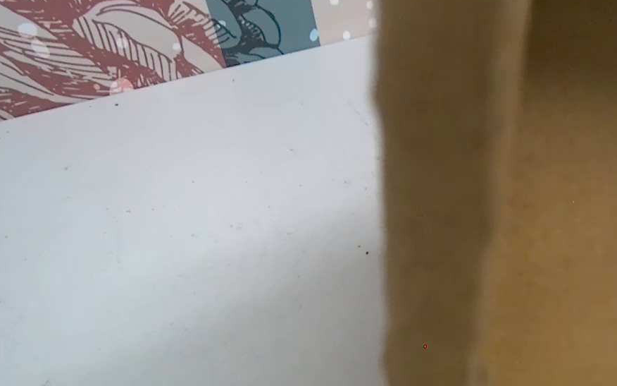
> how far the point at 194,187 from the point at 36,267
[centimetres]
Just about 8.2 cm.
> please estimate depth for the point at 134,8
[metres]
Roughly 0.431 m.
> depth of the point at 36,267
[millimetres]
It's roughly 273 mm from the lens.
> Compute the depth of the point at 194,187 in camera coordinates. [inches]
That's 12.0 in.
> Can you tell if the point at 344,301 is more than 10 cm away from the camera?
Yes.
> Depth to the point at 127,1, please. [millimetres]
Approximately 429 mm.
